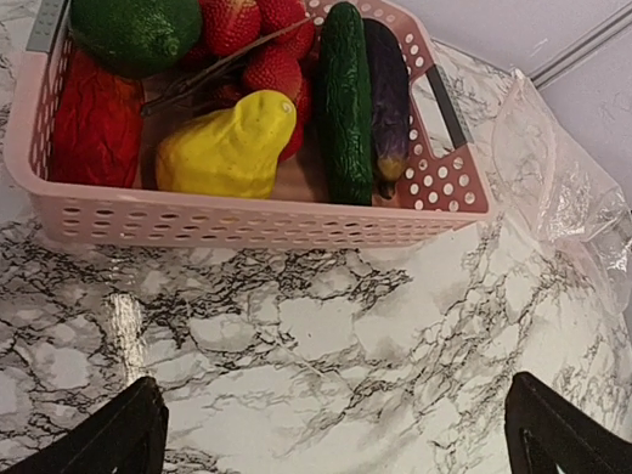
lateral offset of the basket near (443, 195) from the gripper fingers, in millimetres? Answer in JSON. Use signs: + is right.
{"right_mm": 86}
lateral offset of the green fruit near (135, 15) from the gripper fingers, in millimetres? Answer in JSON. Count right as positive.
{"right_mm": -85}
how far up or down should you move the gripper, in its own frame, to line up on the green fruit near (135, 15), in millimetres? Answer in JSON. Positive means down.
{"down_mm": -92}
